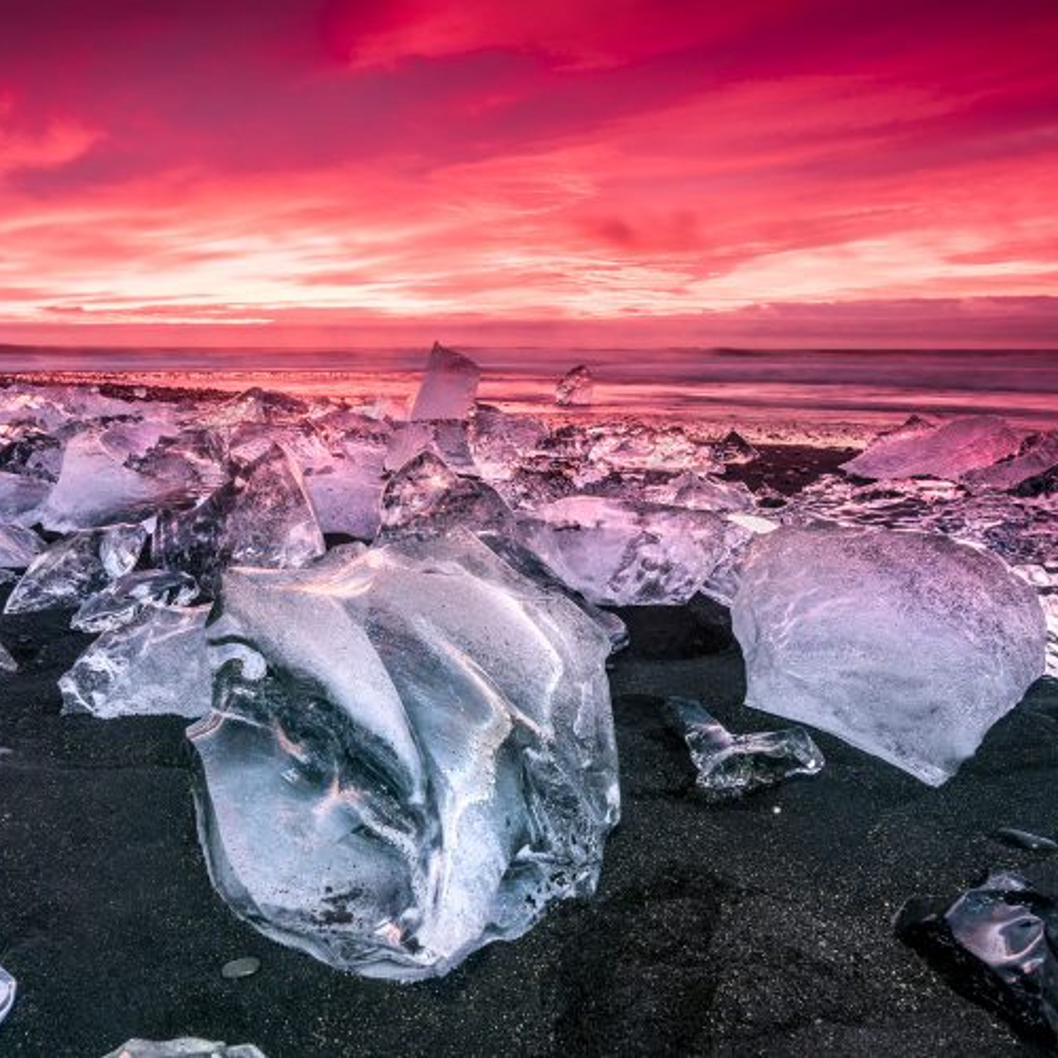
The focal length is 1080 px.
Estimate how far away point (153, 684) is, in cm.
173.3
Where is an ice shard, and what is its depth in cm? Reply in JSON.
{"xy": [405, 754], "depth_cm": 122.8}
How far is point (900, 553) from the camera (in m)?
1.71
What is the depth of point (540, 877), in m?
1.26
